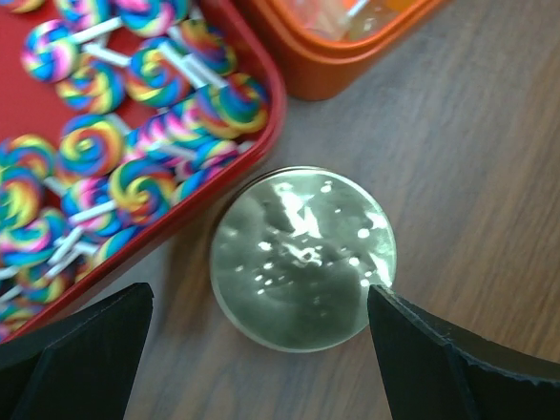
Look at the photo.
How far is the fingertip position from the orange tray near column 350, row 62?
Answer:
0.089 m
